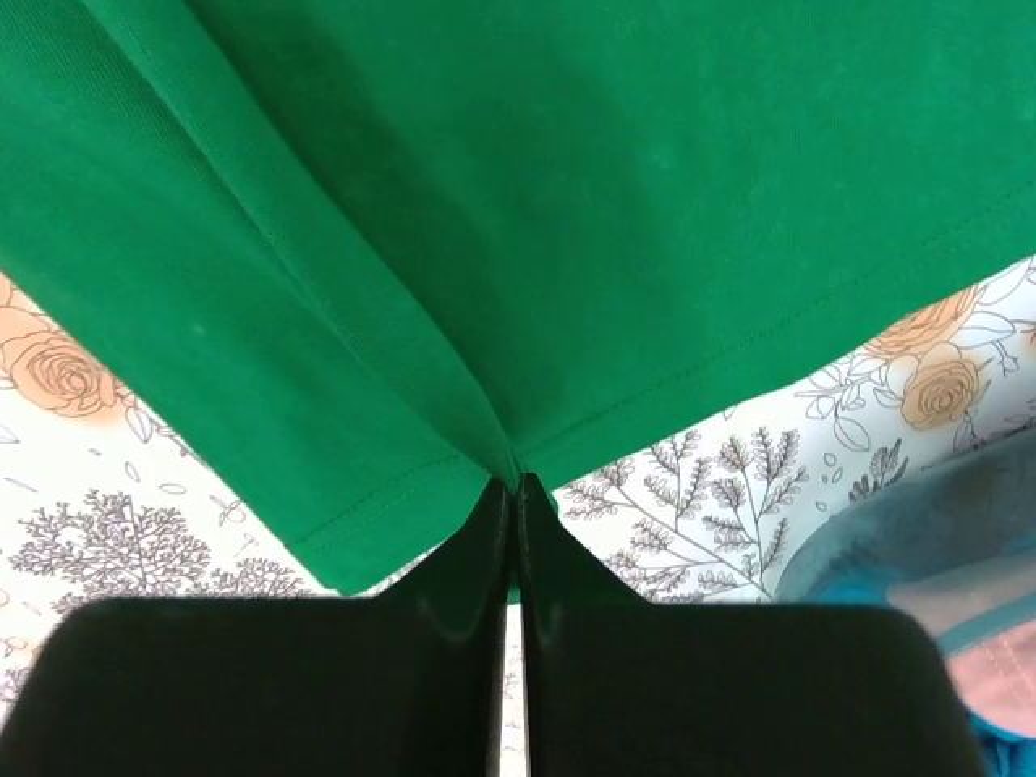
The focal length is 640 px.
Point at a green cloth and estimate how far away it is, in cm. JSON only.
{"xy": [405, 250], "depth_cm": 16.2}
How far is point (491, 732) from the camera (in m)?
0.063
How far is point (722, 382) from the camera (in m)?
0.193
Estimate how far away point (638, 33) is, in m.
0.144
